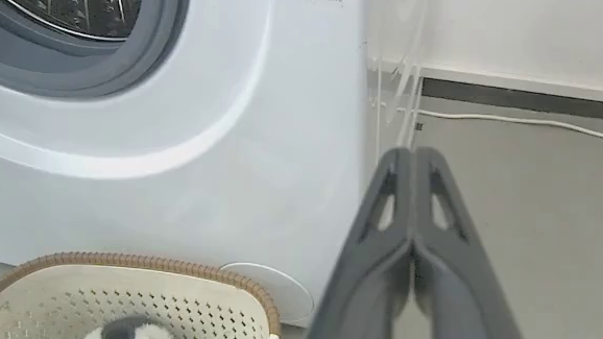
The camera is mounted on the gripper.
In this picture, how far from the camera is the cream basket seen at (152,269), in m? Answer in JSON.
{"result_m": 0.563}

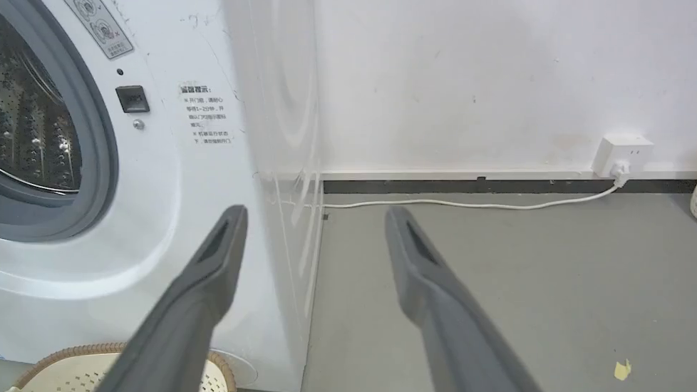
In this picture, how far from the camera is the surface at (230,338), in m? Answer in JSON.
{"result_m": 0.423}

